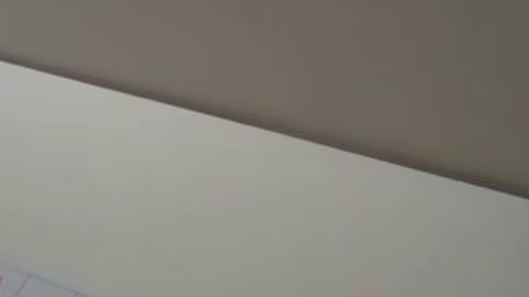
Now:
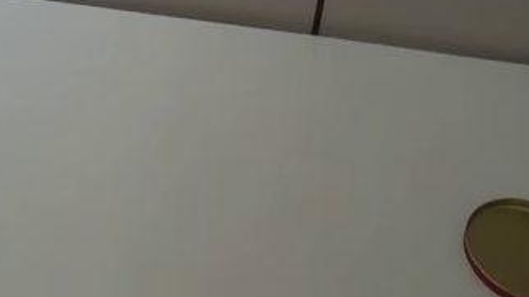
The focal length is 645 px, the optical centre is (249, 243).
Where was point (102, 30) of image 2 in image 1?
[434, 202]
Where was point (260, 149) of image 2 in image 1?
out of view
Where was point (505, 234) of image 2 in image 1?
out of view
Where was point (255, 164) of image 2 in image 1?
out of view
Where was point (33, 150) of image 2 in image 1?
out of view
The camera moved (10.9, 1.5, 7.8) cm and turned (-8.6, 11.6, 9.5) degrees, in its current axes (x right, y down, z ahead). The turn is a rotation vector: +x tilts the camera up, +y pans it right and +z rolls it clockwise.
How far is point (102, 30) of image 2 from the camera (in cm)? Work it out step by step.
In image 1: (434, 202)
Lens distortion: small
Without the rotation = (434, 202) rotated by (8.6, -11.6, -9.5) degrees = (285, 87)
Parallax in x = 285 - 102 = 183 px
Pixels from centre = 285 - 249 = 36 px
Depth = (focal length * move right - pixels from centre * move ahead) / parallax = (645 * 10.9 - 36 * 7.8) / 183 = (7030.5 - 280.8) / 183 = 6749.7 / 183 = 36.9 cm
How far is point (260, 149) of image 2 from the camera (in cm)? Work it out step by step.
In image 1: out of view, so can't triangulate
Estimated depth ~ 32.5 cm
